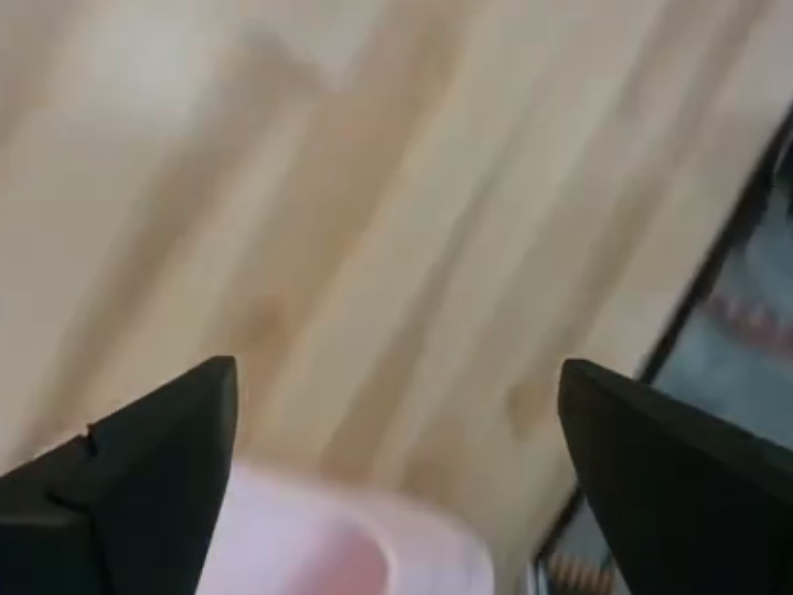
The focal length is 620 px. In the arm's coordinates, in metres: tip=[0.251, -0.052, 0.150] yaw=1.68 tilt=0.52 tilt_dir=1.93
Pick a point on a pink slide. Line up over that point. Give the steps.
Pink slide: at (325, 550)
Spot straight below the gripper: (185, 249)
Error right in the image ≈ 0.050 m
Error up in the image ≈ -0.139 m
Image right, in the arm's axes = (cos(yaw), sin(yaw)) = (cos(1.68), sin(1.68)) = (-0.109, 0.994)
Image up, in the arm's axes = (-sin(yaw), cos(yaw)) = (-0.994, -0.109)
Move = error right × image right + error up × image up = 0.050 × (-0.109, 0.994) + (-0.139) × (-0.994, -0.109) = (0.133, 0.065) m
Target = tip + move = (0.251, -0.052) + (0.133, 0.065) = (0.384, 0.013) m
Length of the move = √(0.133² + 0.065²) = 0.148 m
Lined up already (within 0.02 m)? 0.148 ≥ 0.02, so no
